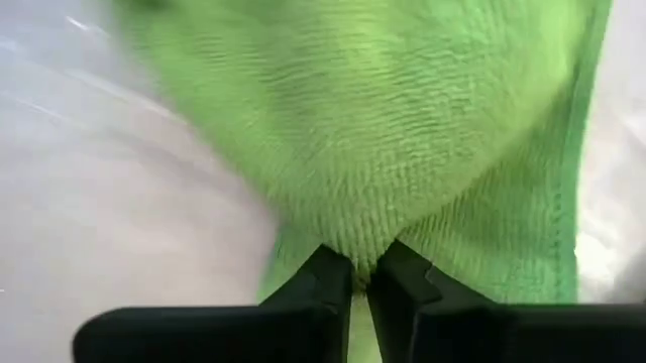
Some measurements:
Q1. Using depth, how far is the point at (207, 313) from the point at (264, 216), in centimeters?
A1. 10.2

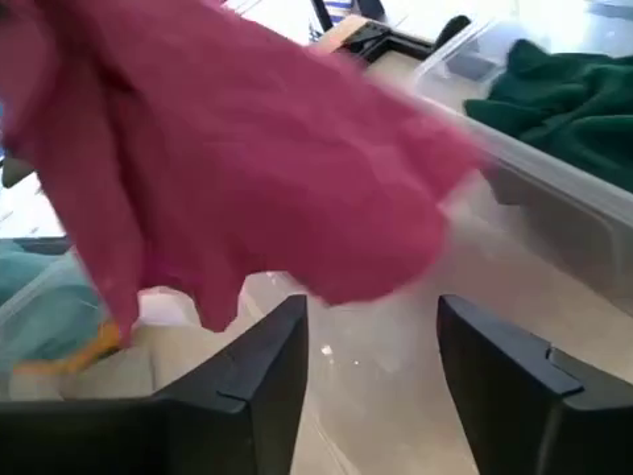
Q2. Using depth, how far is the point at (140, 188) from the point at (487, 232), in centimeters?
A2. 33.2

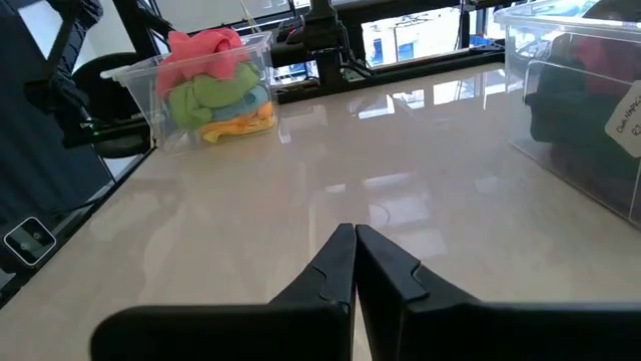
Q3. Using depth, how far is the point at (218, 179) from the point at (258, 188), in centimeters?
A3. 8.0

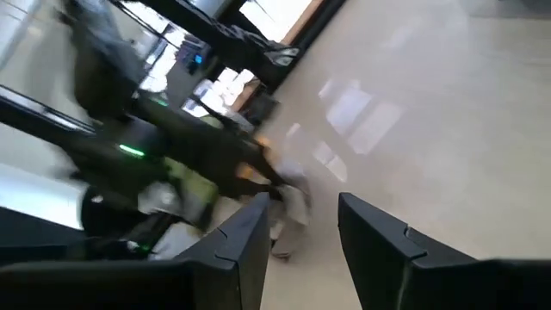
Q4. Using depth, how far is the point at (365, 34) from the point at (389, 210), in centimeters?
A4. 36.8

